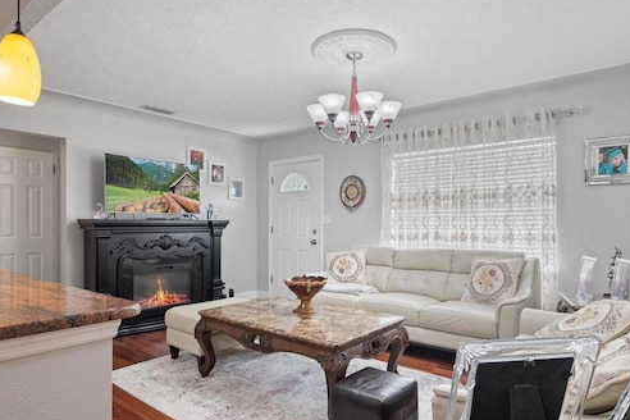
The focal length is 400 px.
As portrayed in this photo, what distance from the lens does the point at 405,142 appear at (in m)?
4.63

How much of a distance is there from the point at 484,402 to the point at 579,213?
3.61m

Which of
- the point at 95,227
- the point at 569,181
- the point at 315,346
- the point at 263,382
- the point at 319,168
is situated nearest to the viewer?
the point at 315,346

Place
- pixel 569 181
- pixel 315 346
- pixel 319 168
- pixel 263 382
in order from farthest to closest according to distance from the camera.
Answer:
1. pixel 319 168
2. pixel 569 181
3. pixel 263 382
4. pixel 315 346

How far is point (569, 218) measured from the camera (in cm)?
355

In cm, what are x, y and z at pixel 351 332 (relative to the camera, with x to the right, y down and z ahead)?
(23, 77, 246)

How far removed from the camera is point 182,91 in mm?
4121

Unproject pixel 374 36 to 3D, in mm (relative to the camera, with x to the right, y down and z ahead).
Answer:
(408, -1163, 2687)

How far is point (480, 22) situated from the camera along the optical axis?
8.24 feet

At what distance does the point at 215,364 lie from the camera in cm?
324

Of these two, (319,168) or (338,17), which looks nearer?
(338,17)

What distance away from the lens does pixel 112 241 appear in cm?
443

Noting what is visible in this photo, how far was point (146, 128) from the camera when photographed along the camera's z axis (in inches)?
201

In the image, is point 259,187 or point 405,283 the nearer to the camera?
point 405,283

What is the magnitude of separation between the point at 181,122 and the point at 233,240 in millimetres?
1791

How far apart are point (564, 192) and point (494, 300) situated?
4.08 ft

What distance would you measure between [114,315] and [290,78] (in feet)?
9.59

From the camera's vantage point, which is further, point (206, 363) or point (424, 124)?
point (424, 124)

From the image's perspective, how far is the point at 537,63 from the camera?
3.12 meters

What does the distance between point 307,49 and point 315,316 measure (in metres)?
1.98

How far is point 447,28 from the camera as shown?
8.56 ft

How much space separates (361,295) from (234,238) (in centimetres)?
268

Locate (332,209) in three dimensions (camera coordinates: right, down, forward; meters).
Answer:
(0.25, 0.00, 5.46)
